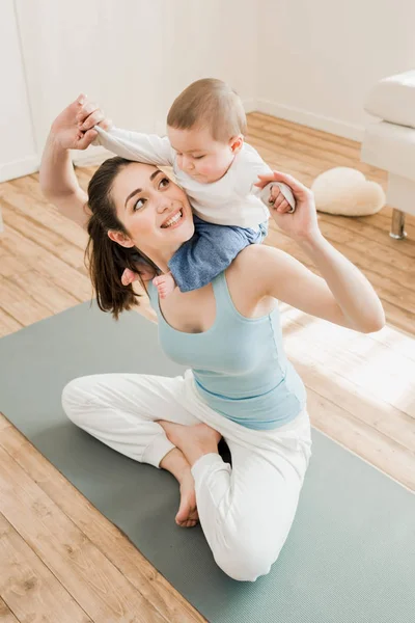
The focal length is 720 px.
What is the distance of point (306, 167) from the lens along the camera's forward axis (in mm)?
3506

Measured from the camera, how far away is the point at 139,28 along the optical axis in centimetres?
358

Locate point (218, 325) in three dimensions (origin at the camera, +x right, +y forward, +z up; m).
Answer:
(0.02, 1.45, -0.03)

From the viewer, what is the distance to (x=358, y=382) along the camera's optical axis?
2.09 metres

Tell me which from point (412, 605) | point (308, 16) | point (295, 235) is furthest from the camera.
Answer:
point (308, 16)

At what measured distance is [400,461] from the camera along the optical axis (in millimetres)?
1816

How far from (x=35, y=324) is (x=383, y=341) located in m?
1.14

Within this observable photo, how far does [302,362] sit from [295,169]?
61.2 inches

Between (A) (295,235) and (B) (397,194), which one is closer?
(A) (295,235)

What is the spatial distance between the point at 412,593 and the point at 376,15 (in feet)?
9.32

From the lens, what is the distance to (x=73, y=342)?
2.31 meters

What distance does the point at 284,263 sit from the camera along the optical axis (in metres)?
1.33

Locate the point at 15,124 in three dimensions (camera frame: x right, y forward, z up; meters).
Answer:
(-0.91, 3.41, 0.89)

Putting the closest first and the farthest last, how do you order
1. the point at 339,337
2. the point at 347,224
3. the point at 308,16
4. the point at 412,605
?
1. the point at 412,605
2. the point at 339,337
3. the point at 347,224
4. the point at 308,16

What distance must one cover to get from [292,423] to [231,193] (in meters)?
0.60

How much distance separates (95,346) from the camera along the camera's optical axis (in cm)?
229

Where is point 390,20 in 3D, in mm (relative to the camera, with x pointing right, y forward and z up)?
(868, 3406, 1379)

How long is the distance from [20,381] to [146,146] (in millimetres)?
1027

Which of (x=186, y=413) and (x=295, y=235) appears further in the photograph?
(x=186, y=413)

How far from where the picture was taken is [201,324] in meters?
1.50

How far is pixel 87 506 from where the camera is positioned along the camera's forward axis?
173cm

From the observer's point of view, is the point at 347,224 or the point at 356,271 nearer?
the point at 356,271

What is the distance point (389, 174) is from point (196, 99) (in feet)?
5.31
